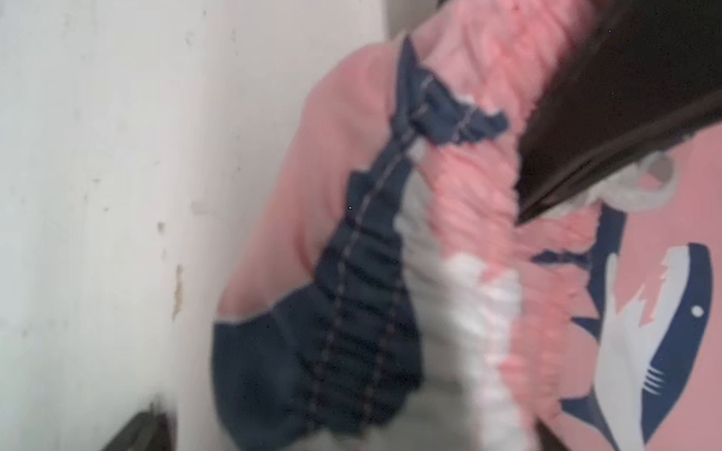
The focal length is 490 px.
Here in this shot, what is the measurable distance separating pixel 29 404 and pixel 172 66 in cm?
7.0

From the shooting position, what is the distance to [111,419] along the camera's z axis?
9.7 centimetres

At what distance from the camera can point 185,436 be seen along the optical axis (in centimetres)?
10.4

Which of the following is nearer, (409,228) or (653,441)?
(409,228)

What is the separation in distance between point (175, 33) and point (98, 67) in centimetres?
2.0

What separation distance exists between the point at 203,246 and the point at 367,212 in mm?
53

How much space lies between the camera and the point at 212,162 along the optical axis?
0.111 meters

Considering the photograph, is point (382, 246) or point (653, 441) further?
point (653, 441)

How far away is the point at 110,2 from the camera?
0.102 m

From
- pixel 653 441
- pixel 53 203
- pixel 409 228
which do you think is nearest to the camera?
pixel 409 228

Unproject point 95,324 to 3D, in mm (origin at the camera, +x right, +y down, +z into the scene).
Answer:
(-53, 18, 96)

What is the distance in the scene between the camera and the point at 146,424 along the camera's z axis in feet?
0.300

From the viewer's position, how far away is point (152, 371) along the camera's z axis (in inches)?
3.99

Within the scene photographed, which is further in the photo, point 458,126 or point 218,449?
point 218,449

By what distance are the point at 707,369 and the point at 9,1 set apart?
234 mm

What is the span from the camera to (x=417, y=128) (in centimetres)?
7.1

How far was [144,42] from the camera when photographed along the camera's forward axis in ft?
0.344

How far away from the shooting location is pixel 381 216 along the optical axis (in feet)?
0.232

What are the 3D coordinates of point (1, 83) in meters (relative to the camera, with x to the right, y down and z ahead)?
(-0.072, -0.026, 0.089)

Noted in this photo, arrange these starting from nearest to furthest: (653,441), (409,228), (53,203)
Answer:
1. (409,228)
2. (53,203)
3. (653,441)

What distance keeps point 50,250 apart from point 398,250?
70 mm

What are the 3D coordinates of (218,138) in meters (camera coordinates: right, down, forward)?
(-0.034, -0.020, 0.113)
